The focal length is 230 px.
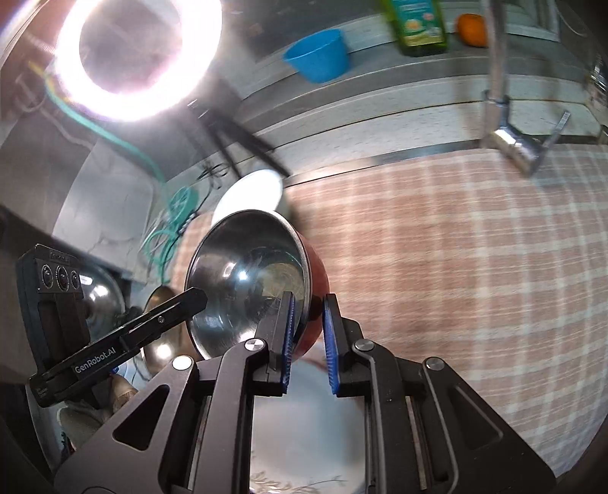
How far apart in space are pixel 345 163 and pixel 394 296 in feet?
0.723

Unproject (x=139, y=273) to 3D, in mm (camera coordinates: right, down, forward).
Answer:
(-464, 92, 536)

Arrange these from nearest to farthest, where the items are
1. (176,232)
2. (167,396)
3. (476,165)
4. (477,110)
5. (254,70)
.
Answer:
(167,396), (476,165), (477,110), (254,70), (176,232)

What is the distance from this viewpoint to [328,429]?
7.05 inches

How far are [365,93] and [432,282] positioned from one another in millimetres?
311

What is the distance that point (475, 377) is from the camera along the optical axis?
0.142m

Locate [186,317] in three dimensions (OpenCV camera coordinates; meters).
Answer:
(-0.084, 0.055, 0.145)

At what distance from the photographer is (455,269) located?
190 mm

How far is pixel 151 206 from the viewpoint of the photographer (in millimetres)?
594

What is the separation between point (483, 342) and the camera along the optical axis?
15.1 cm

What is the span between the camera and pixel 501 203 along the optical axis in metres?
0.182

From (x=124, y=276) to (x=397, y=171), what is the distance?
768 mm

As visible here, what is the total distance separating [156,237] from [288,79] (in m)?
0.551

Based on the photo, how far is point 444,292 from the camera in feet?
0.618

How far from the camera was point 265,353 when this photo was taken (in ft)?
0.251

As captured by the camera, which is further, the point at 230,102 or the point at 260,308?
the point at 230,102

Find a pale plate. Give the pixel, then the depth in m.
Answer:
[304, 437], 0.186 m

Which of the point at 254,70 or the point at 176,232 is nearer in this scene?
the point at 254,70
